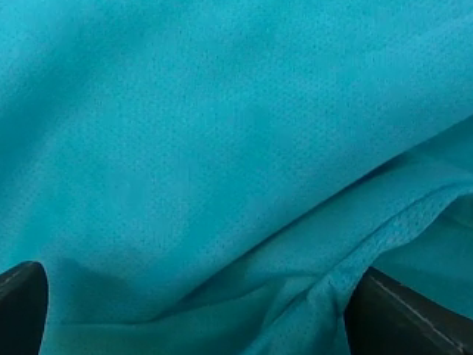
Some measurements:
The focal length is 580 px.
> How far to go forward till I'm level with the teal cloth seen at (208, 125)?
1.2 inches
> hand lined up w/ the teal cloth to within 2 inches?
yes
